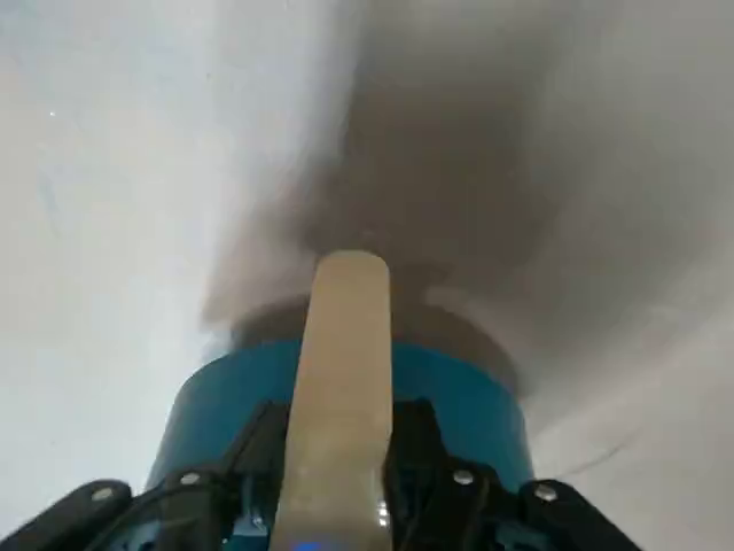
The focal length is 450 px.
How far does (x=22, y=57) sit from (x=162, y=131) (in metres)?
0.05

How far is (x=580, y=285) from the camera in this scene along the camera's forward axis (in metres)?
0.23

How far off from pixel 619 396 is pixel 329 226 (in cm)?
23.0

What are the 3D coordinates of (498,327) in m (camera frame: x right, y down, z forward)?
(0.074, 0.028, 0.258)

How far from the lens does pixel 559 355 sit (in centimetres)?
27.2

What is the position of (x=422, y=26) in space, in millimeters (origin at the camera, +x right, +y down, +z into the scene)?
(18, -90, 156)

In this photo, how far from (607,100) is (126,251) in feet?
0.77

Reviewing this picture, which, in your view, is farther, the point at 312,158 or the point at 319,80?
the point at 312,158

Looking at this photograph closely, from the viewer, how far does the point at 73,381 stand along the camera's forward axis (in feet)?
1.03

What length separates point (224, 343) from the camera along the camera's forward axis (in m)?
0.28

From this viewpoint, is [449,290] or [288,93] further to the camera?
[449,290]

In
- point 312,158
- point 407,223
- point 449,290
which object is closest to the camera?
point 312,158

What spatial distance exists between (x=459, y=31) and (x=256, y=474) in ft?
0.51

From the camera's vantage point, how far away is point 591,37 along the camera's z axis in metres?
0.15

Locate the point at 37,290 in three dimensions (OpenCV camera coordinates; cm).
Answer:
(-19.3, 0.6, 25.4)

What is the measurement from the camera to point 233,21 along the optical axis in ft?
0.52

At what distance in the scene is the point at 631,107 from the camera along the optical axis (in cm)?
17.1

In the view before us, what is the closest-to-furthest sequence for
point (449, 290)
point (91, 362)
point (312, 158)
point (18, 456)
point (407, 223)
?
point (312, 158)
point (407, 223)
point (449, 290)
point (91, 362)
point (18, 456)

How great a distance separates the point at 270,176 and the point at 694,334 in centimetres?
25.1

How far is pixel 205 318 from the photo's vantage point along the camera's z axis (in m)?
0.26

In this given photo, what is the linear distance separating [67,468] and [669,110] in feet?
1.72

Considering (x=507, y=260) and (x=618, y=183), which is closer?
(x=618, y=183)

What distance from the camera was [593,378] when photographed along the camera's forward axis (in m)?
0.28
